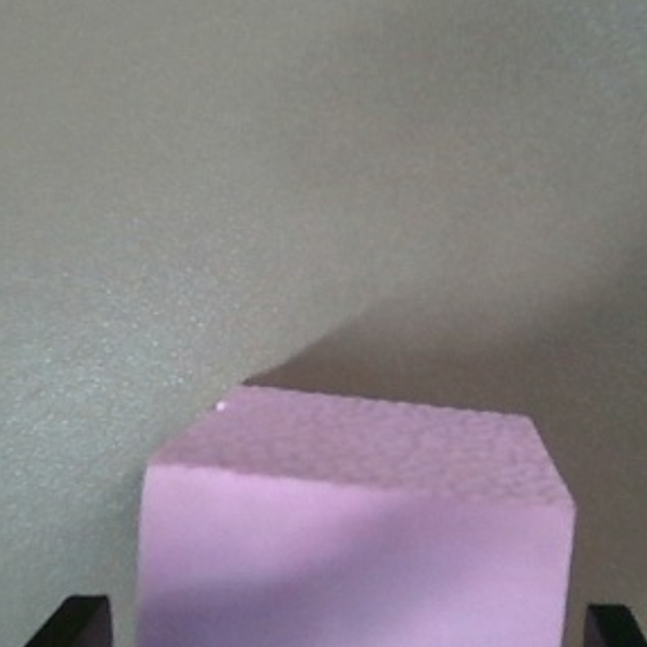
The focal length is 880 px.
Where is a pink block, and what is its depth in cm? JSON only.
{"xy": [354, 559], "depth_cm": 12.2}
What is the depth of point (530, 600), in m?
0.12
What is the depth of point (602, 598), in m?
0.18
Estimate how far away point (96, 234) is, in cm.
17.7
